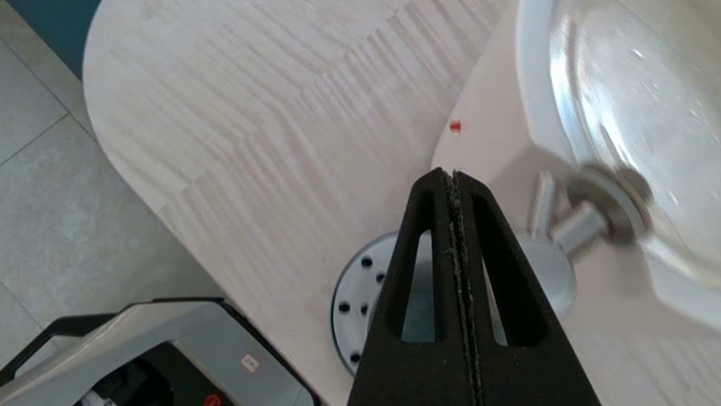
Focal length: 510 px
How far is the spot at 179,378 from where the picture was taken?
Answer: Approximately 900 mm.
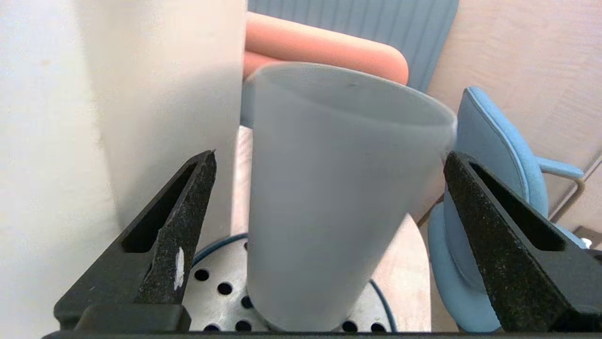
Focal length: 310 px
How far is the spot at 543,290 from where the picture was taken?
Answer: Approximately 70 mm.
